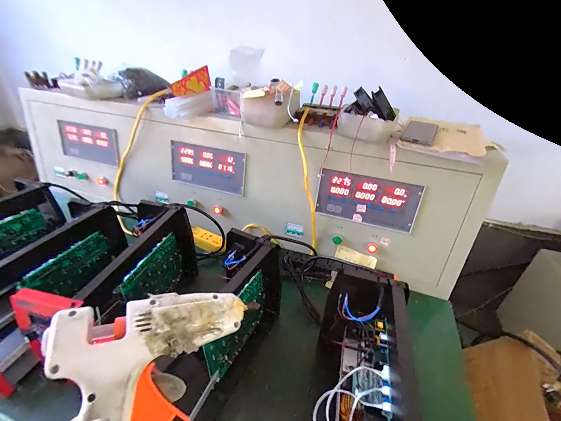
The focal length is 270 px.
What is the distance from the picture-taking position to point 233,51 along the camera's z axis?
78.9 cm

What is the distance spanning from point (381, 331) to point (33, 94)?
162.7cm

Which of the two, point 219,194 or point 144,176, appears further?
point 144,176

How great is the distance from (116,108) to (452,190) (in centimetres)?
117.1

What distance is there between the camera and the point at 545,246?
1.35m

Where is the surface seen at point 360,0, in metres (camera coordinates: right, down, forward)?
(0.368, -0.964, 1.230)

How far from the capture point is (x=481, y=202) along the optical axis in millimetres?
660

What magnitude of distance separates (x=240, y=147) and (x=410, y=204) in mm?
515

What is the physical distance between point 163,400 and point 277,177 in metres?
0.69

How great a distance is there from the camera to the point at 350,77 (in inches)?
58.77

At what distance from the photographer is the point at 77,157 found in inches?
44.44

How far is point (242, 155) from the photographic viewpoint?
82.0cm

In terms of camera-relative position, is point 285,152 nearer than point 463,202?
No

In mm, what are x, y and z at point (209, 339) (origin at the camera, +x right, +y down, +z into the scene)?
(-67, 121, 253)

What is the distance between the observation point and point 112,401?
0.20 meters

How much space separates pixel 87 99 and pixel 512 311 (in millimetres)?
2182

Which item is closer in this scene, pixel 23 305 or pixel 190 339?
pixel 190 339

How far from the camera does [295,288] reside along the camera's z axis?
0.74m

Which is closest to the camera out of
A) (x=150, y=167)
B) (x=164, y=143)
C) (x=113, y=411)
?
(x=113, y=411)

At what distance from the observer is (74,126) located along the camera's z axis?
3.437 feet

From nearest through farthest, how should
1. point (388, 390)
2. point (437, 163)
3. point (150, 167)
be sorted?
point (388, 390)
point (437, 163)
point (150, 167)

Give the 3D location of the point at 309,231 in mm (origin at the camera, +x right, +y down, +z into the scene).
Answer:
(93, 65, 845)

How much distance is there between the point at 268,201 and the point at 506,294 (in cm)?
145.8
